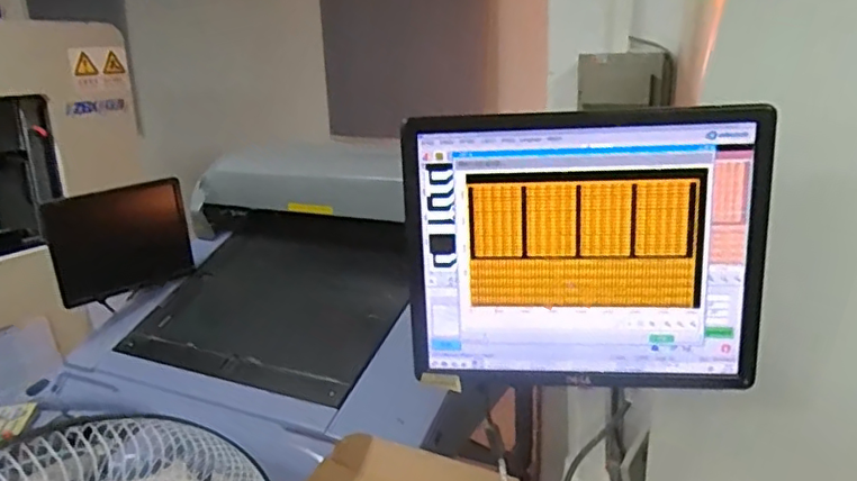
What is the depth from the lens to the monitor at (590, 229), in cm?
71.8
